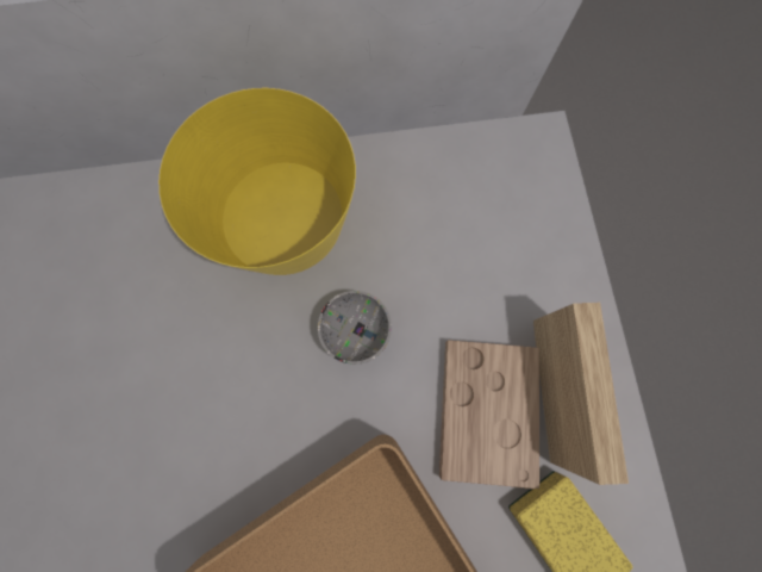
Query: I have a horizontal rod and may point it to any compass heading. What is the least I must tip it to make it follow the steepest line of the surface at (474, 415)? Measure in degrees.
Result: 0
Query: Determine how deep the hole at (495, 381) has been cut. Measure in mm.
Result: 7
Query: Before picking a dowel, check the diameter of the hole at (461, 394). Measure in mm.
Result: 29
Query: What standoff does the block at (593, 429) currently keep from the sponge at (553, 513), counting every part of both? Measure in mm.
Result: 9
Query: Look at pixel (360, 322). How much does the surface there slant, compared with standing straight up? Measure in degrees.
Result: 89
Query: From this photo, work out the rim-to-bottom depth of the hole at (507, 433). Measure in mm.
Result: 4
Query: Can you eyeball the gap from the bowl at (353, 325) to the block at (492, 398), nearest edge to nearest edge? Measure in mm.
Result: 73
